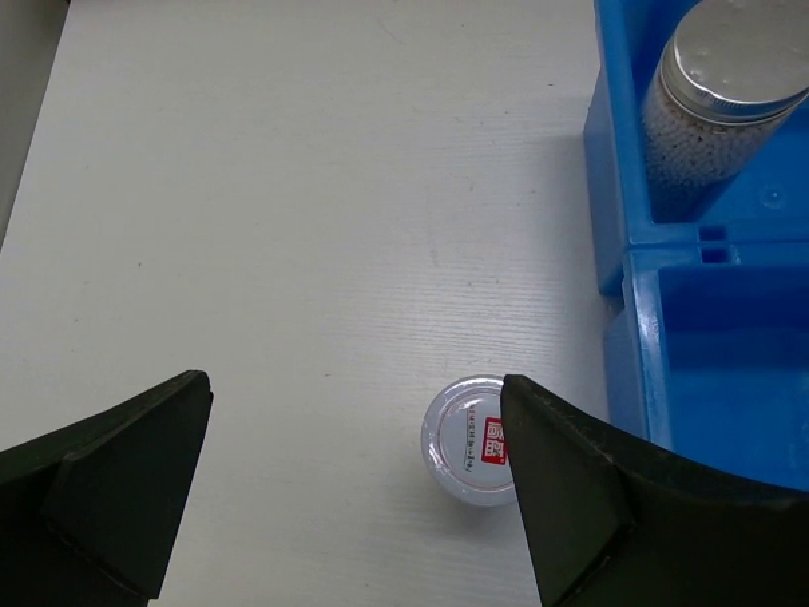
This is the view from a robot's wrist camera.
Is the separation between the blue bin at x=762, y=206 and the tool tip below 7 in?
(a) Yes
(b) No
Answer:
b
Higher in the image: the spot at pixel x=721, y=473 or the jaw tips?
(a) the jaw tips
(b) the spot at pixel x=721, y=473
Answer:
a
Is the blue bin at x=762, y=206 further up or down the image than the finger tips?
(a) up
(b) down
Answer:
a
